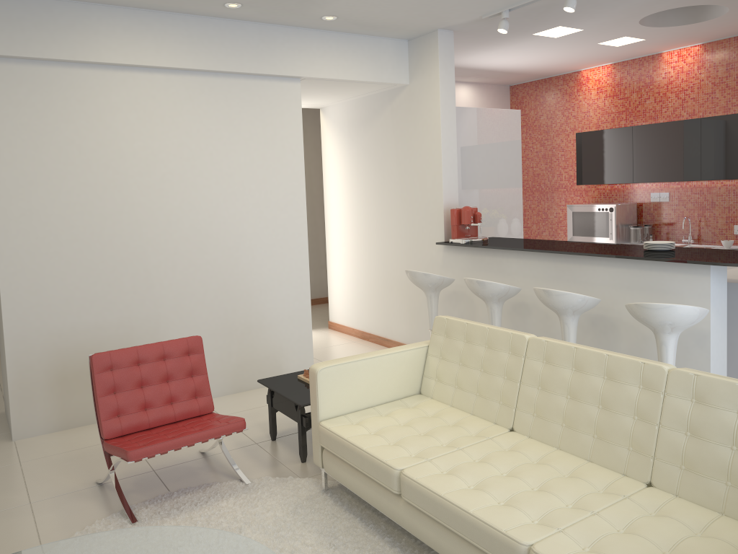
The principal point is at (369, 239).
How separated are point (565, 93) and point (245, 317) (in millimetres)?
5460

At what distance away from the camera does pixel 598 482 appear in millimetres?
2720

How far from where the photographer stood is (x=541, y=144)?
9.00m

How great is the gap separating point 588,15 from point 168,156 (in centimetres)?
384

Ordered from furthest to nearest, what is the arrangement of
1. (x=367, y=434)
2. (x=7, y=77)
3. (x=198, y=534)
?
(x=7, y=77), (x=367, y=434), (x=198, y=534)

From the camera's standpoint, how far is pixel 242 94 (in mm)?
5506

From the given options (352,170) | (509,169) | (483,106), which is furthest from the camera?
(483,106)

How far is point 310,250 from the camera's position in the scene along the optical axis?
386 inches

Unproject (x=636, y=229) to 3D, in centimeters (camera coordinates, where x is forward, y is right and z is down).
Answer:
(740, 310, -12)

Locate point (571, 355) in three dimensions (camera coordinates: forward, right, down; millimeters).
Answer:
(3108, 985, 568)

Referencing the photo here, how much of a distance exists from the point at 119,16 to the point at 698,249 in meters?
4.61

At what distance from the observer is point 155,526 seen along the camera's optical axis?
257 centimetres

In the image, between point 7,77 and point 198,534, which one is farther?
point 7,77

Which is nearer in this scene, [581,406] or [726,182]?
[581,406]

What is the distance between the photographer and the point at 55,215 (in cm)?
475

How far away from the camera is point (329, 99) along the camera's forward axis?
23.6ft

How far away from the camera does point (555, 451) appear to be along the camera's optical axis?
303cm

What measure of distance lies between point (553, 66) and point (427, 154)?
2.90 m

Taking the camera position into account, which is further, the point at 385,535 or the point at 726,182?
the point at 726,182

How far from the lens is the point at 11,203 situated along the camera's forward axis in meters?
4.59

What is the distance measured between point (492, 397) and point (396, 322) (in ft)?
11.1

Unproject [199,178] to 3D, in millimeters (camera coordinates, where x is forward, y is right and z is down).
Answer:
(5330, -1418, -507)

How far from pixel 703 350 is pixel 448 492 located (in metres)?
2.24
